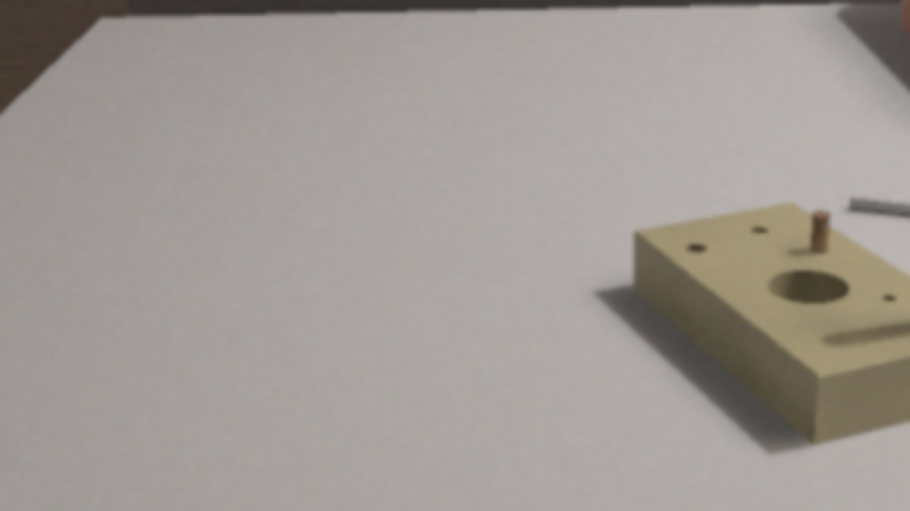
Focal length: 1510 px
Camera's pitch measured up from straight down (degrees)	67
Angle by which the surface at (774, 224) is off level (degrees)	1
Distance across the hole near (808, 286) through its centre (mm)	24
